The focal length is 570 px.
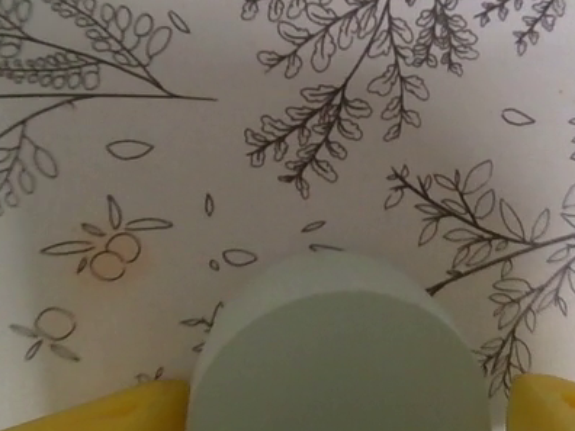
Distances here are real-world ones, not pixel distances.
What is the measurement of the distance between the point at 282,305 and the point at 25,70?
5.1 centimetres

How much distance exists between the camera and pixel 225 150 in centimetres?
8.8

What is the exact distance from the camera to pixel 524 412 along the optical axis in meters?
0.083

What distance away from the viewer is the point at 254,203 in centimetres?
9.0

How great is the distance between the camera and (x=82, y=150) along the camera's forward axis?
0.088 m

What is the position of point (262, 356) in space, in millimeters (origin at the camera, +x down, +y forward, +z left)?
(17, 71, 3)

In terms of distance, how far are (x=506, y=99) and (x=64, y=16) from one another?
68mm

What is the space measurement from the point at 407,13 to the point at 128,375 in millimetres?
73

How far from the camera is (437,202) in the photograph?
3.59 inches

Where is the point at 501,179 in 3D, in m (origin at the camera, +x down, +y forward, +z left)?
(-0.006, 0.091, -0.035)

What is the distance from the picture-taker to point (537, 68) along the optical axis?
3.41 inches

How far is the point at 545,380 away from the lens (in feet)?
0.273

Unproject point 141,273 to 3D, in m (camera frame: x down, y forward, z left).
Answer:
(0.009, 0.092, 0.023)

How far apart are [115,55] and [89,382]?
52 millimetres

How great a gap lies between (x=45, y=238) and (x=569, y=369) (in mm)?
92

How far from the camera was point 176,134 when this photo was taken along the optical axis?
8.7 centimetres

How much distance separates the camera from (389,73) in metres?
0.086

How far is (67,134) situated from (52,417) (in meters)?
0.040
